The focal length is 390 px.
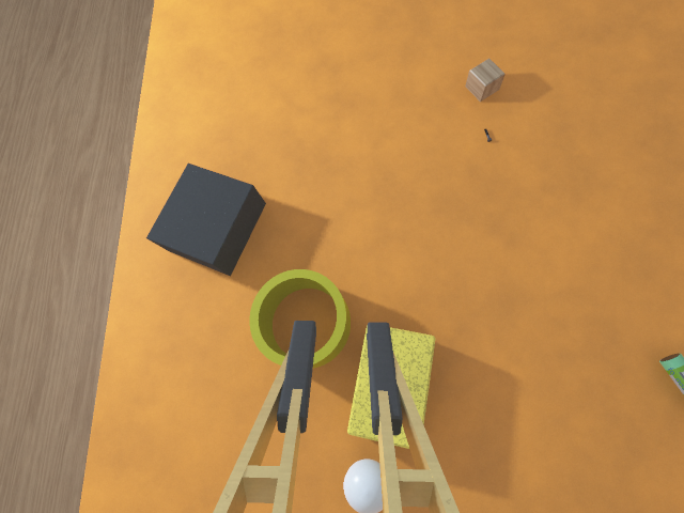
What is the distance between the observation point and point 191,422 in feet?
1.323

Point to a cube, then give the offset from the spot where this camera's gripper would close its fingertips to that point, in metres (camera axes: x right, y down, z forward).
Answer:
[484, 79], offset (0.163, -0.226, 0.323)

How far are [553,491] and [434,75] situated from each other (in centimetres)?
46.4

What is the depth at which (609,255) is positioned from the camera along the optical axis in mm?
405

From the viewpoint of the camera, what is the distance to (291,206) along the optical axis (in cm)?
46.3

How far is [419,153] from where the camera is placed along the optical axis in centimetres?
46.4

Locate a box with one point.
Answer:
[207, 218]

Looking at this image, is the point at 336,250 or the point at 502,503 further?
the point at 336,250

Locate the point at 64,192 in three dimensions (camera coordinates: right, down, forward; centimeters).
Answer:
(-88.7, -20.3, 126.1)

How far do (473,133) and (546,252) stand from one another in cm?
16.2

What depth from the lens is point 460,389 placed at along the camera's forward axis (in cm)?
38.4

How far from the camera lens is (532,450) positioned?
0.362 metres

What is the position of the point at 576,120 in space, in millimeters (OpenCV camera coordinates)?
(270, -157, 454)

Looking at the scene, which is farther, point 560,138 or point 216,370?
point 560,138

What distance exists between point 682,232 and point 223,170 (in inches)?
20.03

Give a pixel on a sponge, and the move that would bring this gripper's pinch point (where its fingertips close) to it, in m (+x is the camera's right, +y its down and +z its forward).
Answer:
(415,373), offset (0.066, 0.082, 0.227)

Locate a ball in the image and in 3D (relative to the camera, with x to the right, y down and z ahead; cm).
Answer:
(363,486), at (1.8, 19.3, 33.1)

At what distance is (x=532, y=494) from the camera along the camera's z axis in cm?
35.2

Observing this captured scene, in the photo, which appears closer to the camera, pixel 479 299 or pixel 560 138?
pixel 479 299

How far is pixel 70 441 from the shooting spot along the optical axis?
1.027 meters

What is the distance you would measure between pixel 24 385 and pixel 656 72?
4.939 feet
